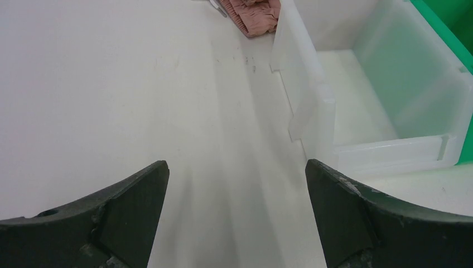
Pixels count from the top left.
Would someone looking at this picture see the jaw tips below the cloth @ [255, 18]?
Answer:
Yes.
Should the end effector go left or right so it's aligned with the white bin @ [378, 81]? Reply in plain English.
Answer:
To center on the white bin @ [378, 81], the arm must translate right.
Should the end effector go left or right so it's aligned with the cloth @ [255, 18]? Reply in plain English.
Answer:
To center on the cloth @ [255, 18], the arm must translate right.
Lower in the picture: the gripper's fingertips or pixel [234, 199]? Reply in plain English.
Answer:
In the picture, pixel [234, 199] appears lower than the gripper's fingertips.
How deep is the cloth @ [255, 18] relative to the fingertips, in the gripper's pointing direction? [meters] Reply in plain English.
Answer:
The gripper's remaining advance to be level with the cloth @ [255, 18] is 0.22 m.
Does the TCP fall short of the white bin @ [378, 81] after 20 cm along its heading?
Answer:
no
